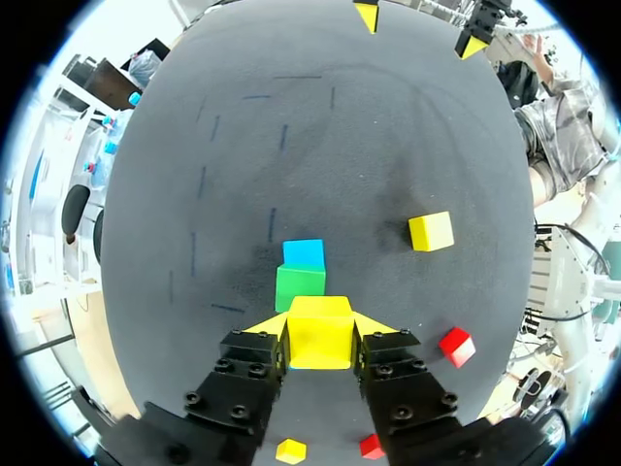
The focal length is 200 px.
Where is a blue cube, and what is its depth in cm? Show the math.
Position in the image: (298, 251)
Edges: (283, 253), (323, 253)
Span in the image = 323 − 283 = 40 px
True span ≈ 3.1 cm
Depth = focal length × true span ÷ span in the image = 200 × 3.1 ÷ 40 = 15.5 cm
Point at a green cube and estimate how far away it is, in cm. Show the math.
Position in the image: (296, 281)
Edges: (276, 288), (324, 288)
Span in the image = 324 − 276 = 48 px
True span ≈ 3.1 cm
Depth = focal length × true span ÷ span in the image = 200 × 3.1 ÷ 48 = 12.9 cm
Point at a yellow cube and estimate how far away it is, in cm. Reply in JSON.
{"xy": [430, 230], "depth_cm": 15.4}
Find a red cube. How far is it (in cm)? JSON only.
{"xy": [456, 345], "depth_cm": 15.6}
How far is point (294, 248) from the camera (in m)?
0.156
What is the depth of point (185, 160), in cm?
18.7
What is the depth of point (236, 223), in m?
0.185
